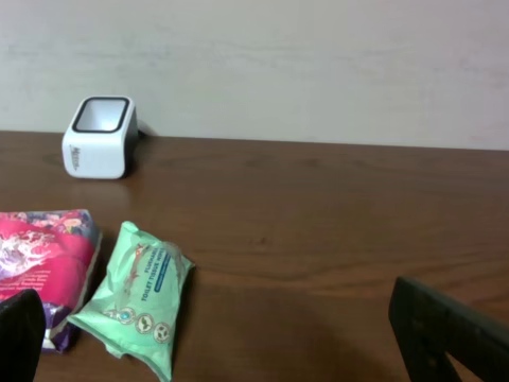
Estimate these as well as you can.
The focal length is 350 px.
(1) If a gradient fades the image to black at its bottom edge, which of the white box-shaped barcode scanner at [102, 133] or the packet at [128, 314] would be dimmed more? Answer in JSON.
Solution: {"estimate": "the packet"}
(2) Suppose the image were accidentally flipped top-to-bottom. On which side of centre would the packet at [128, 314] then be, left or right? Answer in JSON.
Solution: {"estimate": "left"}
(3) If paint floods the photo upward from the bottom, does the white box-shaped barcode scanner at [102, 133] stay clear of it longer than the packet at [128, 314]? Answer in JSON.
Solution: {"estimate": "yes"}
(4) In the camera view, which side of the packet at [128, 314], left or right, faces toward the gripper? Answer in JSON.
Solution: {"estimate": "right"}
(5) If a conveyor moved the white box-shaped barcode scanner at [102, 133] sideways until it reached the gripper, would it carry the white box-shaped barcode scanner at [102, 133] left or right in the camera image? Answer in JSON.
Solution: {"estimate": "right"}
